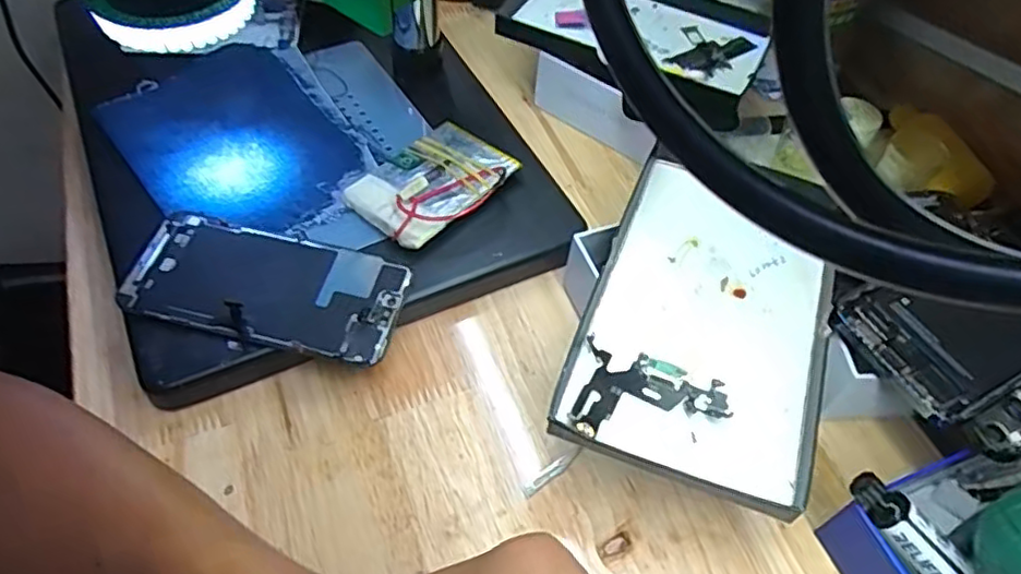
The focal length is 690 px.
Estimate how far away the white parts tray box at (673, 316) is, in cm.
34.0
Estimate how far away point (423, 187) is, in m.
0.410
